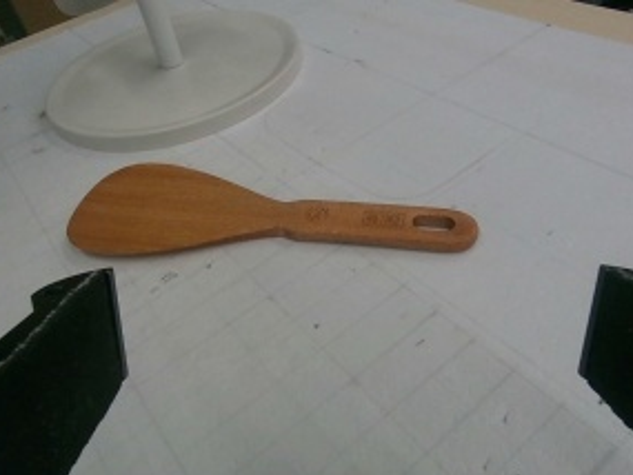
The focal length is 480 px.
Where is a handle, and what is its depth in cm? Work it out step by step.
Location: (392, 227)
Opposite edges: (288, 217), (476, 233)
Apparent span = sqrt((476 - 288)**2 + (233 - 217)**2) = 189 px
Real span ~ 9.2 cm
Depth = focal length * real span / apparent span = 480 * 9.2 / 189 = 23.4 cm
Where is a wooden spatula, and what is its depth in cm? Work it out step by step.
Location: (161, 207)
Opposite edges: (76, 209), (447, 209)
Apparent span = 447 - 76 = 371 px
Real span ~ 20.7 cm
Depth = focal length * real span / apparent span = 480 * 20.7 / 371 = 26.8 cm
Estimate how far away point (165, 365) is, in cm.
20.9
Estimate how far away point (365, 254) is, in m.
0.235
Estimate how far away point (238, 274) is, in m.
0.238
